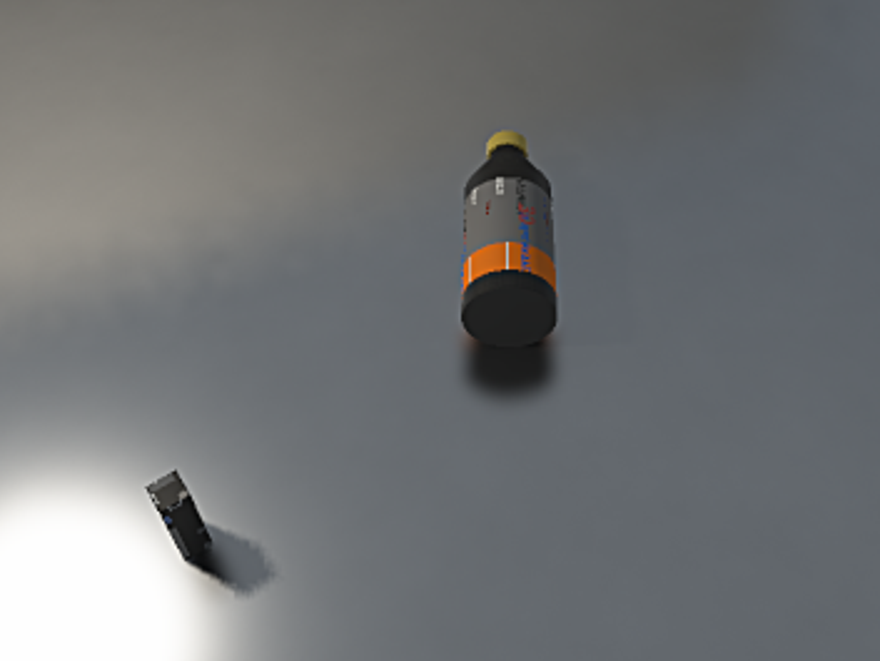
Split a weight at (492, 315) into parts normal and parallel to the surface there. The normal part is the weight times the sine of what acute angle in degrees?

0 degrees.

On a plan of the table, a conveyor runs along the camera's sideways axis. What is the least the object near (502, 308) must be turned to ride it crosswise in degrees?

6 degrees.

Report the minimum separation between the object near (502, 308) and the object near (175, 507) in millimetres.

195 mm.

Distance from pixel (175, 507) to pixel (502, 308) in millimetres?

226 mm.

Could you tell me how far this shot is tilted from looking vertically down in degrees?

37 degrees.

